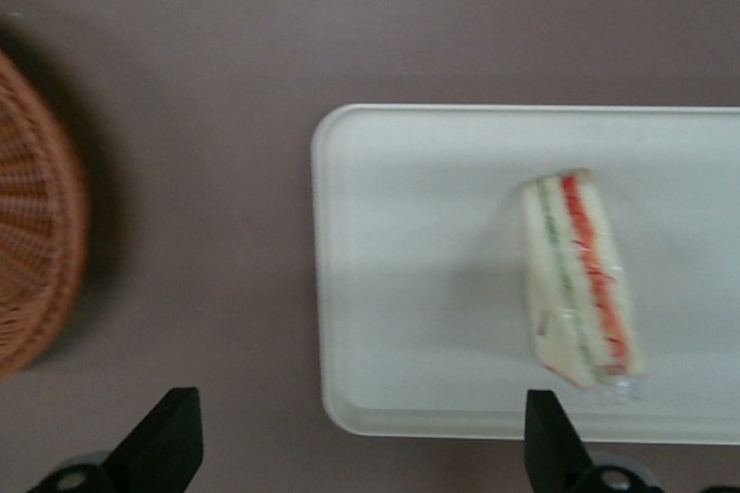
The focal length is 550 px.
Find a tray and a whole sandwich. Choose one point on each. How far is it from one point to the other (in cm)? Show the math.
Tray: pixel (405, 256), depth ≈ 41.9 cm
Whole sandwich: pixel (583, 283), depth ≈ 34.2 cm
Difference across the image ≈ 11.1 cm
Depth difference = 41.9 − 34.2 = 7.7 cm
Distance = √(difference across the image² + depth difference²) = √(11.1² + 7.7²) = 13.5 cm
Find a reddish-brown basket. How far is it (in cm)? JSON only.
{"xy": [7, 240], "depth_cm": 41.6}
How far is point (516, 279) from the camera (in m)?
0.420
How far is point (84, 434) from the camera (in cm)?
47.4
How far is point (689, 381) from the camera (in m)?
0.435
